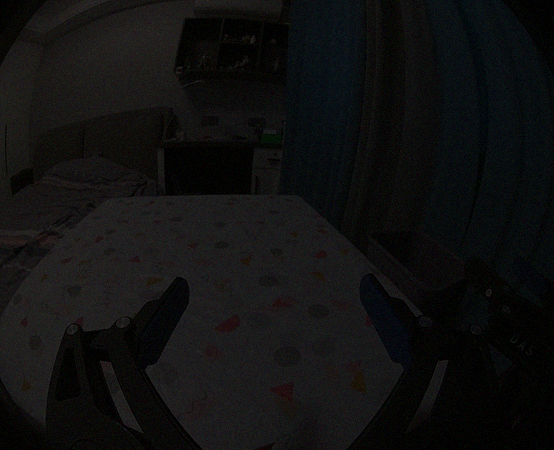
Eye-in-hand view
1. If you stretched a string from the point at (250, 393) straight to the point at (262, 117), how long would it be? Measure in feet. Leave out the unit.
6.9
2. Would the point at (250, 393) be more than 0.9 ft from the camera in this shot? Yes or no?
No.
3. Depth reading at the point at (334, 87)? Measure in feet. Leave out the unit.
2.5
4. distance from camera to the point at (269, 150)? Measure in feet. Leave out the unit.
4.9
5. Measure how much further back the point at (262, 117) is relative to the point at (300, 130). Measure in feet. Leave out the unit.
2.4
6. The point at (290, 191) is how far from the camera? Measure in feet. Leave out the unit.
4.4
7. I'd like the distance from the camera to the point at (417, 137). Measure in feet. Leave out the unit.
1.5
